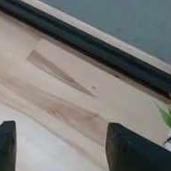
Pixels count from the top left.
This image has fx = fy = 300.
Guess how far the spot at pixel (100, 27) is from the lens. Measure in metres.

about 1.432 m

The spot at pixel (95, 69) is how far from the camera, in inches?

about 15.3 in

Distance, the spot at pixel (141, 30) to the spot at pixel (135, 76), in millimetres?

about 1104 mm

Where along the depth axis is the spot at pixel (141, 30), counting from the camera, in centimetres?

about 144.1 cm

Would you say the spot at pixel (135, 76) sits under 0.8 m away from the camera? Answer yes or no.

yes

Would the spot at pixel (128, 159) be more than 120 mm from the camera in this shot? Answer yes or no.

no

